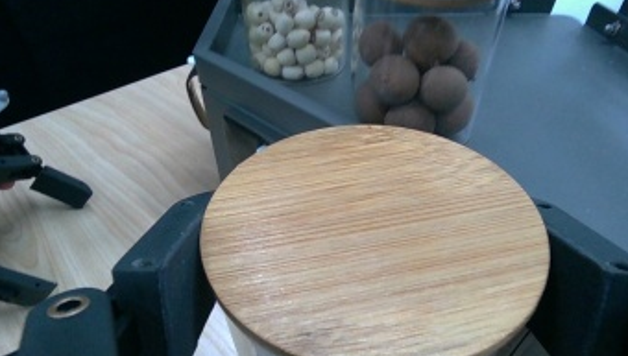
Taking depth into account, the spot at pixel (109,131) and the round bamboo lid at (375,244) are 38 cm apart.
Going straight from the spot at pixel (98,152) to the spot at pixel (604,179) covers 36 cm.
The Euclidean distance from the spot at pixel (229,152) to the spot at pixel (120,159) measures 17 cm.
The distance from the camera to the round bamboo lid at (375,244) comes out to 6 cm.
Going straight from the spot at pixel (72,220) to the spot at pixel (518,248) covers 31 cm.
